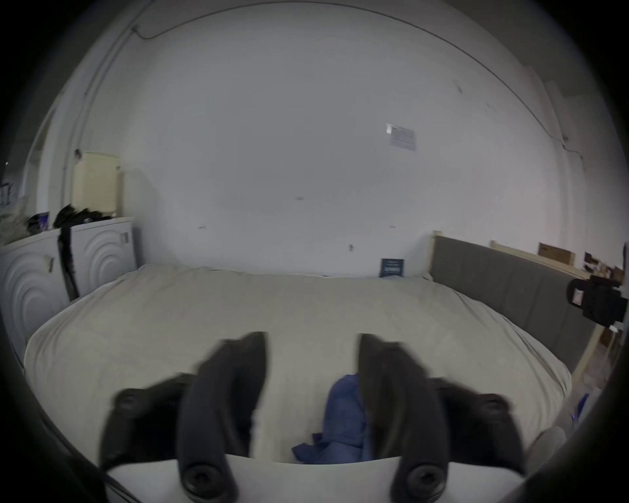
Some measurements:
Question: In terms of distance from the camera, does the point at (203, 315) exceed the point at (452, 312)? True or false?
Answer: False.

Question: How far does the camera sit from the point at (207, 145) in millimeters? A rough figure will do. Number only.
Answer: 1016

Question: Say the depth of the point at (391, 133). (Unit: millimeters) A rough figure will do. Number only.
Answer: 1004

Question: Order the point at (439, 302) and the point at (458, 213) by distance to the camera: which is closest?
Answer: point at (439, 302)

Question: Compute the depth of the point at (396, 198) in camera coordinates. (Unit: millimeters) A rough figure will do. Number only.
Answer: 1097

